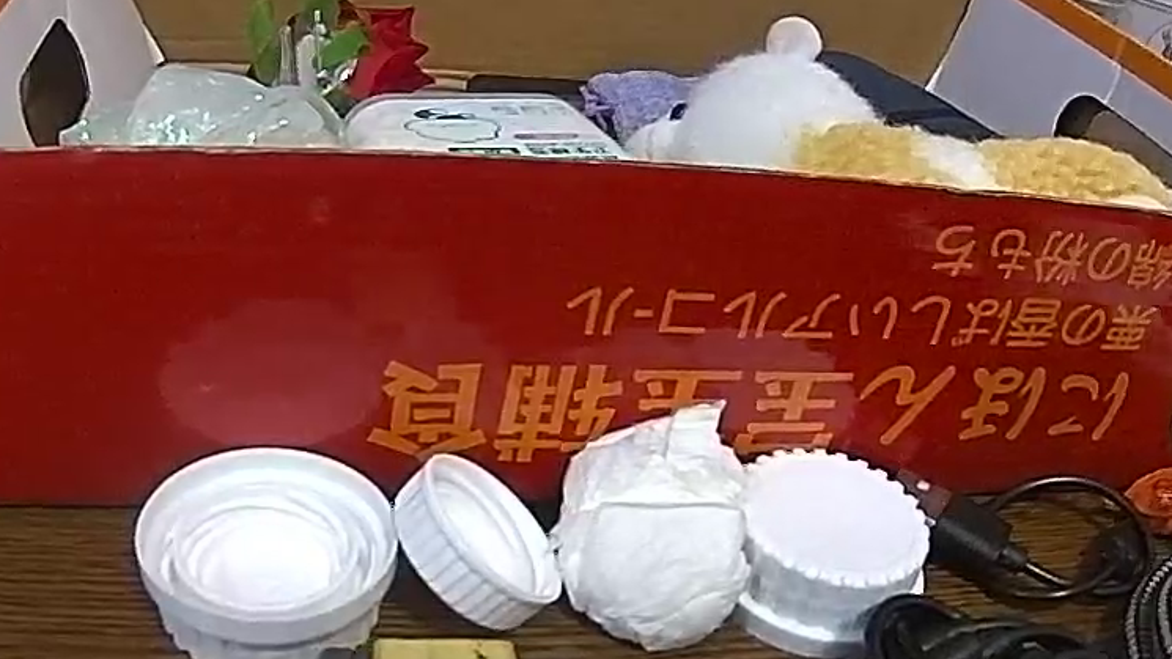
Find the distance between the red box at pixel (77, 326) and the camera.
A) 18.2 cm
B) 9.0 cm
A) 18.2 cm

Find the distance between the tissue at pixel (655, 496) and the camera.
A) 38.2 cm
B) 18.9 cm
B) 18.9 cm

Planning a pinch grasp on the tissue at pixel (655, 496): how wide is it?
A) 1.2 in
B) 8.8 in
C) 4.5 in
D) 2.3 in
A) 1.2 in

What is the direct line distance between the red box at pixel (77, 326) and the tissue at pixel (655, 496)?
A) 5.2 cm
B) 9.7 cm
B) 9.7 cm

